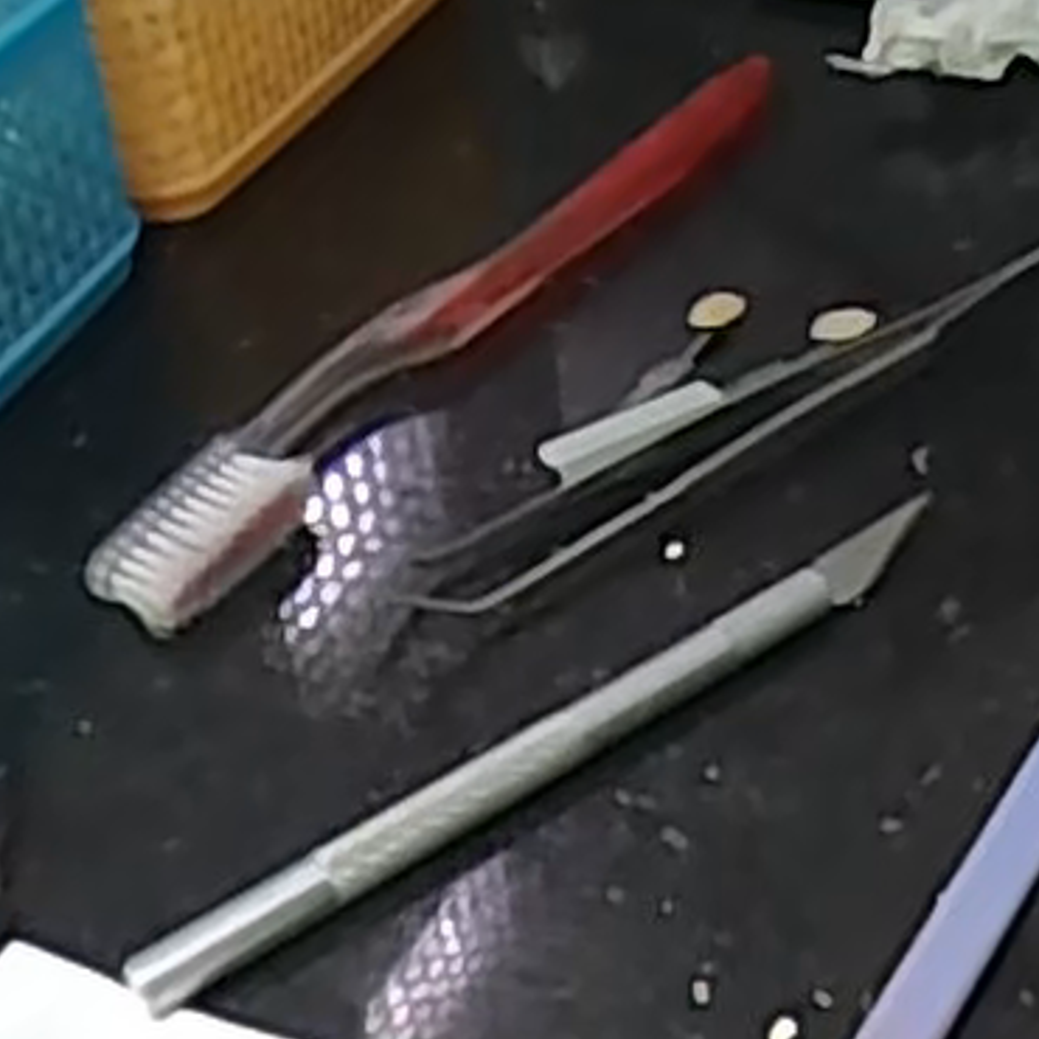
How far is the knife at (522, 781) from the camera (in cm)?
29.0
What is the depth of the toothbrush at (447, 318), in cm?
37.5
